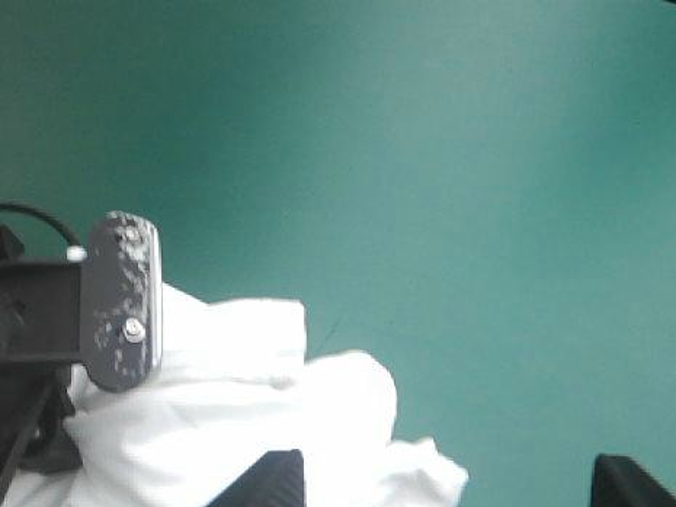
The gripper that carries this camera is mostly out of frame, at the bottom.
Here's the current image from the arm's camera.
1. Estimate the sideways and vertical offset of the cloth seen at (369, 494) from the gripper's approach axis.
4.2cm to the left, 16.4cm down.
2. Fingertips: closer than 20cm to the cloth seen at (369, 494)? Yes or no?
No.
